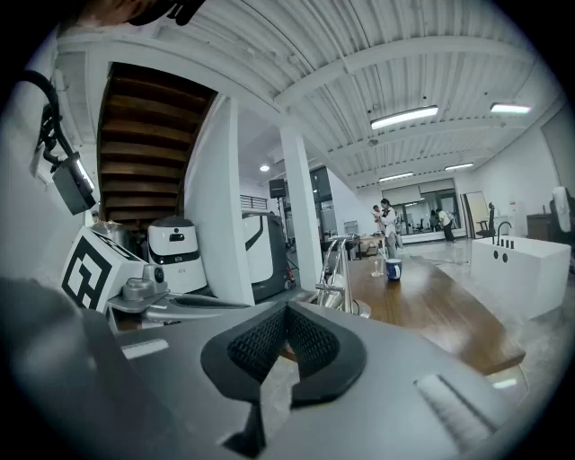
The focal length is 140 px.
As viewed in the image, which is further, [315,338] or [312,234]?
[312,234]

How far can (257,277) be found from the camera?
145.5 centimetres

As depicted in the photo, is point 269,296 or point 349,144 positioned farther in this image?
point 349,144

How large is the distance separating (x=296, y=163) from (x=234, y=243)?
4.139ft

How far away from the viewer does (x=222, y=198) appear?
113.0 centimetres

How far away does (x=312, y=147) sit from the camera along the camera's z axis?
7.628ft

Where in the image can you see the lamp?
[339,274]

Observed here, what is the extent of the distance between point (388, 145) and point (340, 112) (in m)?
1.713

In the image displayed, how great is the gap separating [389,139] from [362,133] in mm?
606

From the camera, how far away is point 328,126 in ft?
6.640

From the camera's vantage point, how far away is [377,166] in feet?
11.661

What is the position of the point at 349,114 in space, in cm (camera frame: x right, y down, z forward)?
(101.6, -193.2, 171.8)

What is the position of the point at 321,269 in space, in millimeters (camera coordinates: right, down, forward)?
(415, 491, 1658)

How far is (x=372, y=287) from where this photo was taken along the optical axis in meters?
0.515

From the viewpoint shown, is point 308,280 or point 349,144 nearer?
point 308,280

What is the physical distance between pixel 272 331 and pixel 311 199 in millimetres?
1696

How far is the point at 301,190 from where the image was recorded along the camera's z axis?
5.291 feet

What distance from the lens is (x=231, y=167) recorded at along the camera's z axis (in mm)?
1076
